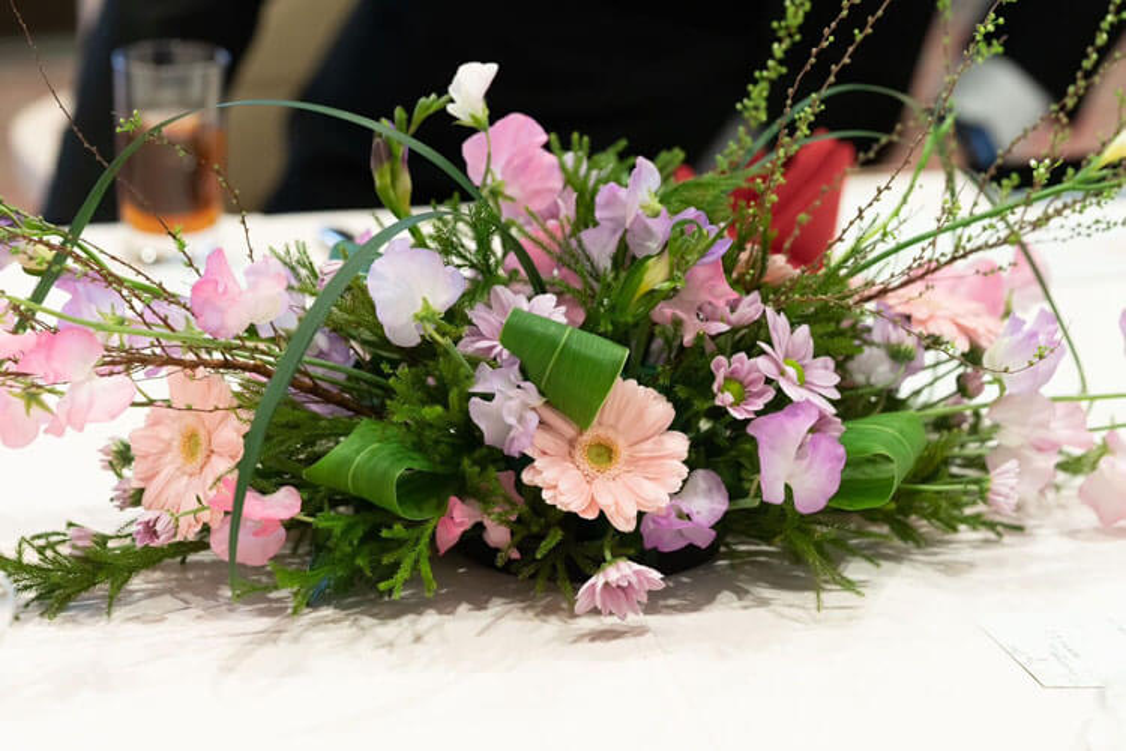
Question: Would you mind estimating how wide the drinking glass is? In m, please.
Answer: 0.08 m

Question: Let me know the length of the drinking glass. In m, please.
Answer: 0.14 m

